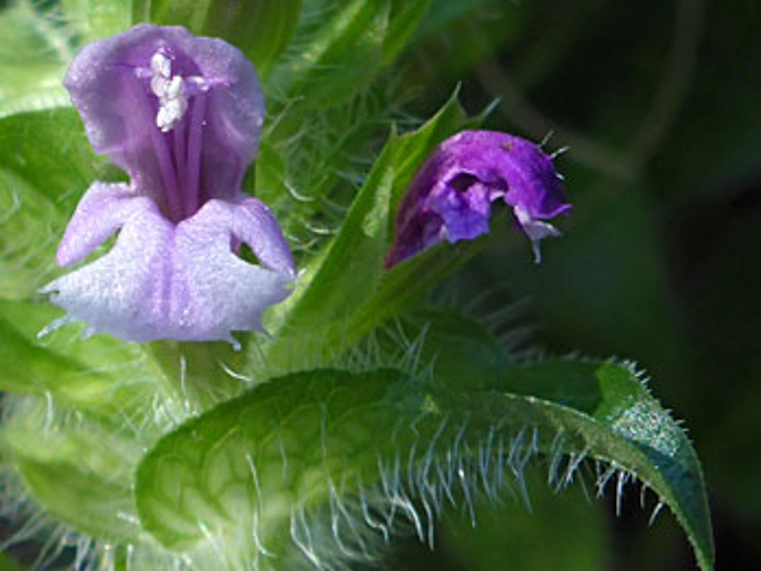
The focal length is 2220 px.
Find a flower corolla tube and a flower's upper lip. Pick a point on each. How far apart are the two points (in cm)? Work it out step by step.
Flower corolla tube: pixel (171, 193), depth ≈ 7.8 cm
Flower's upper lip: pixel (138, 110), depth ≈ 7.7 cm
Difference across the image ≈ 0.3 cm
Depth difference = 7.8 - 7.7 = 0.1 cm
Straight-line distance = √(difference across the image² + depth difference²) = √(0.3² + 0.1²) = 0.3 cm
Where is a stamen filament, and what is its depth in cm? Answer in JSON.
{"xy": [193, 152], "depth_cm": 7.8}
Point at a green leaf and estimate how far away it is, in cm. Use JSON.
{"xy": [412, 436], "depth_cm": 8.2}
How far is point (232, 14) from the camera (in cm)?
8.0
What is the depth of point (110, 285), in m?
0.07
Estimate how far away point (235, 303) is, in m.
0.07
